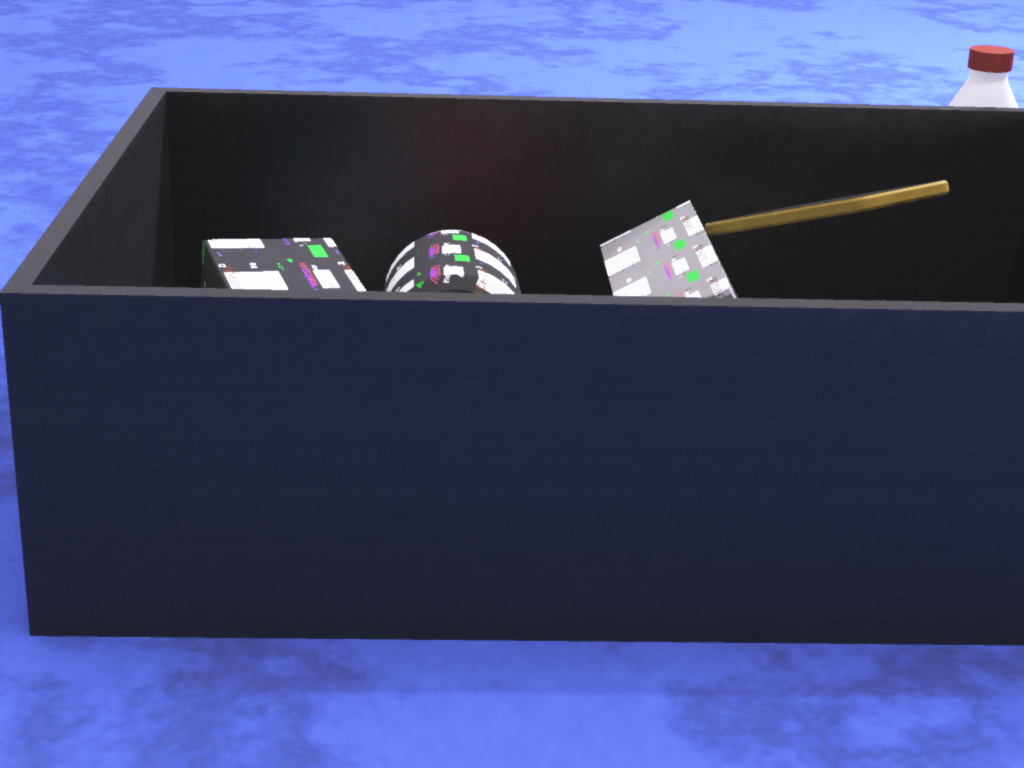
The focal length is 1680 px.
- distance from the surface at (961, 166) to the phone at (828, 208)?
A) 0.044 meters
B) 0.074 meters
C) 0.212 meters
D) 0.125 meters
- C
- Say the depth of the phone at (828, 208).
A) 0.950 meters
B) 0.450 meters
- A
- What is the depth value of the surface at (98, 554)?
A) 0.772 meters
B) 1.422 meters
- A
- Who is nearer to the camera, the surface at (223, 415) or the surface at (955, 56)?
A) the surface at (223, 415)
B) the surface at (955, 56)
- A
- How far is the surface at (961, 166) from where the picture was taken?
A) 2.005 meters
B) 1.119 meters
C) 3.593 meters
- B
